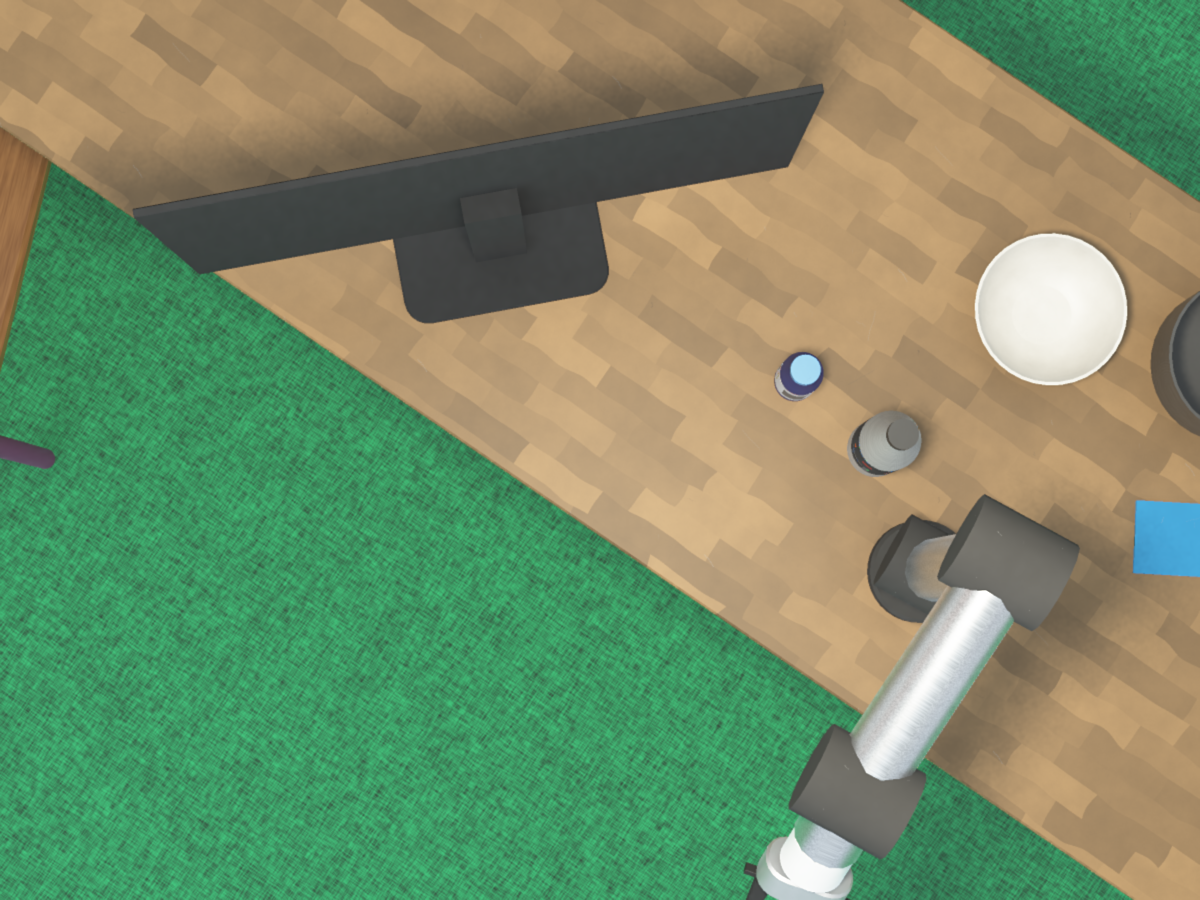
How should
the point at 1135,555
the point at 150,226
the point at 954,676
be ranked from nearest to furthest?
the point at 954,676 → the point at 150,226 → the point at 1135,555

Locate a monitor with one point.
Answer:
[489, 204]

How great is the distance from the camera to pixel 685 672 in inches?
134.36

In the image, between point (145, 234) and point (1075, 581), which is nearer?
point (1075, 581)

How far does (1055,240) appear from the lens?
2621 millimetres

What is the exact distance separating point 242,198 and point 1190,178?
170.9cm

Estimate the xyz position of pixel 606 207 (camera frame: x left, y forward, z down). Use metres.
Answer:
(-0.007, 2.665, -0.258)

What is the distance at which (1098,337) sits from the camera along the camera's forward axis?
2.639 metres

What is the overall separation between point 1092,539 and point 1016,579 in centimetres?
62.4

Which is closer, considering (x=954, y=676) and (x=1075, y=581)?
(x=954, y=676)

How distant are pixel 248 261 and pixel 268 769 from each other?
107.2 centimetres

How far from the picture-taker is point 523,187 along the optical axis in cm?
239.7

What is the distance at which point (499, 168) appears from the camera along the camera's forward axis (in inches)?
89.45

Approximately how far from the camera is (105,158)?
266.4 centimetres

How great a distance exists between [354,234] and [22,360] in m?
1.094

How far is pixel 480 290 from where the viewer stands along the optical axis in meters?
2.649

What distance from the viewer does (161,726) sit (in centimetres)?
340.2

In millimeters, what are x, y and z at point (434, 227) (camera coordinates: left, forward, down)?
(168, 2537, -225)
